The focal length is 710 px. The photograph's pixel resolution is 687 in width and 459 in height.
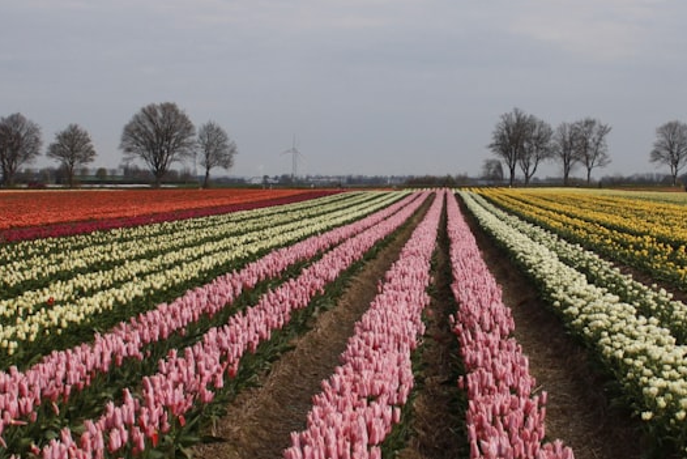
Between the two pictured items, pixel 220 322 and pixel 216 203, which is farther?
pixel 216 203

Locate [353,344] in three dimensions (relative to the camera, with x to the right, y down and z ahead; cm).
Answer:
(14, 137, 850)

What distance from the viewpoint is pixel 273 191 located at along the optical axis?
80.1m

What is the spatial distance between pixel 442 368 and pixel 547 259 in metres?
7.48

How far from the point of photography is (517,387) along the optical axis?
7.18 m

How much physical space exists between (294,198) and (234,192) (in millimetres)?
16576

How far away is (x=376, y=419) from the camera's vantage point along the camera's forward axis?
591 cm

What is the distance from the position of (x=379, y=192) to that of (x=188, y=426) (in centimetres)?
7248

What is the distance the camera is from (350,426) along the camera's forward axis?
18.8ft

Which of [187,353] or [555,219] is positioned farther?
[555,219]

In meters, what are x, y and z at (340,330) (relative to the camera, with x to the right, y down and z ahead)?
(-0.02, 1.76, 12.49)

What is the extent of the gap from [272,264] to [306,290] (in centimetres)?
313

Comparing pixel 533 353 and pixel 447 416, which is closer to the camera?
pixel 447 416

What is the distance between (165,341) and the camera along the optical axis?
9.49m

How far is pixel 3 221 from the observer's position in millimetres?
32900

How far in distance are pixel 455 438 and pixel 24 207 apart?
43.0 meters

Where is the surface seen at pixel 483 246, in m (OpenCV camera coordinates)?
(5.07, 0.62, 24.91)

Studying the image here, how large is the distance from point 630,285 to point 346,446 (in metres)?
9.54

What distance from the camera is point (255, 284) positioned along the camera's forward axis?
14.1m

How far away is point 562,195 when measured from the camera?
2612 inches

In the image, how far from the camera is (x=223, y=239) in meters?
23.2

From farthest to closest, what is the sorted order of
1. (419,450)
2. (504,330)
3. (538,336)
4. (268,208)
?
(268,208)
(538,336)
(504,330)
(419,450)

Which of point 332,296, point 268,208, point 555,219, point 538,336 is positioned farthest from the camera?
point 268,208
